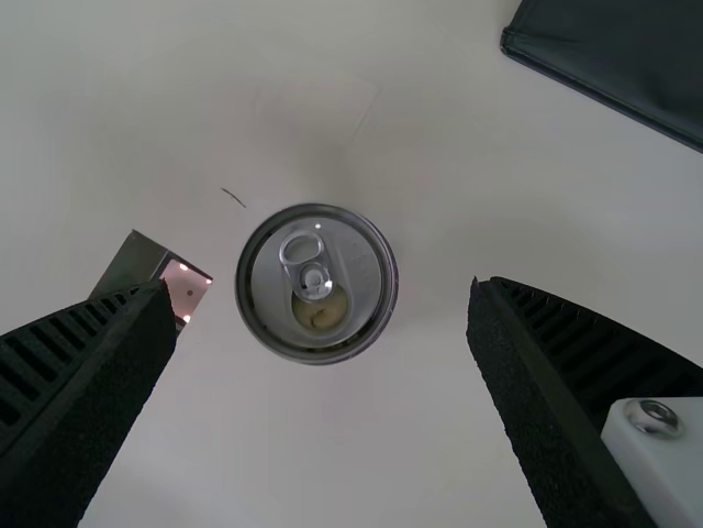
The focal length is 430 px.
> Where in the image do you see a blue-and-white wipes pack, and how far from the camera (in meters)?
No blue-and-white wipes pack in this image.
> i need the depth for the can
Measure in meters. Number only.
0.274
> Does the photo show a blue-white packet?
No.
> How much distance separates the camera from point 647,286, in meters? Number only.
0.287
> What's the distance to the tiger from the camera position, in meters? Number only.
Not visible.
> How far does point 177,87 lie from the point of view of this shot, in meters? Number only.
0.315
